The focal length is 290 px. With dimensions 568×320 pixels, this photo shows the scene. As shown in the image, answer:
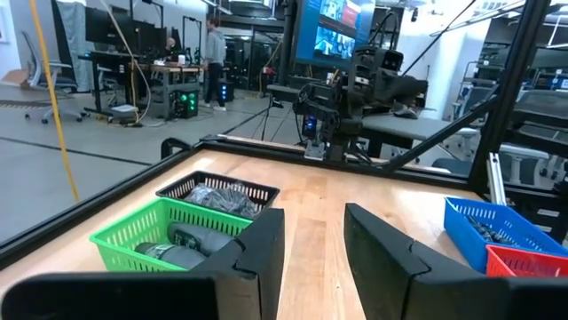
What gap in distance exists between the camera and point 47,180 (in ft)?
7.09

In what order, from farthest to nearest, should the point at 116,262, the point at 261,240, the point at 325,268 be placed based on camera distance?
the point at 325,268, the point at 116,262, the point at 261,240

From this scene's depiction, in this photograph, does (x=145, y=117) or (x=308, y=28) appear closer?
(x=308, y=28)

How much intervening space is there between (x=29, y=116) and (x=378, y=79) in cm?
486.5

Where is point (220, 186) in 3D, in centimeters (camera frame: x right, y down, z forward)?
(-11.0, 3.9, 48.2)

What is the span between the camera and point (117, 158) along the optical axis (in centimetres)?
264.8

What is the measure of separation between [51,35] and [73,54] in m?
0.40

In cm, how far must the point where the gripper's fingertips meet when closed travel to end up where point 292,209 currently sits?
41.3

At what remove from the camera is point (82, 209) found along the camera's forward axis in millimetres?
402

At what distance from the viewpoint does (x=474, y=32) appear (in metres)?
4.01

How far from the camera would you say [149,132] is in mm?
3557

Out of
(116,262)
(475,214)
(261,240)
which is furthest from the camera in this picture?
(475,214)

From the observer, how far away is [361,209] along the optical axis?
9.9cm

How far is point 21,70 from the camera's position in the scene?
416.7 cm

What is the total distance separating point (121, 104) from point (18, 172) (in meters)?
2.04

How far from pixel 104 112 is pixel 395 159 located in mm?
4099

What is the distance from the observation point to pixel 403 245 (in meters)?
0.07

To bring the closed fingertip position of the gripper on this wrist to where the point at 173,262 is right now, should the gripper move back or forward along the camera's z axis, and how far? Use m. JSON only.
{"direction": "forward", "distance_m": 0.181}

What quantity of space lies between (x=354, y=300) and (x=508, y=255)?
209mm

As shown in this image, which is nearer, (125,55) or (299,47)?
(299,47)

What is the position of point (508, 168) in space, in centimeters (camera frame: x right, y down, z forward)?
(121.7, 2.9, 156.1)

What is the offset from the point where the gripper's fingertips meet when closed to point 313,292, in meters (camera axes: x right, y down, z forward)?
(0.021, 0.130, 0.220)

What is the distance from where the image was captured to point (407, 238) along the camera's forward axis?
7.5cm

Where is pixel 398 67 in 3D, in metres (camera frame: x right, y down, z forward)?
(0.233, -0.200, 0.597)

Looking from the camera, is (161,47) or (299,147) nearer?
(299,147)

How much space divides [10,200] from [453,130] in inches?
98.30

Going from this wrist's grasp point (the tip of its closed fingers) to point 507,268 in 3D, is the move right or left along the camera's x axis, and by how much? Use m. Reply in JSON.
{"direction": "right", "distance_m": 0.236}
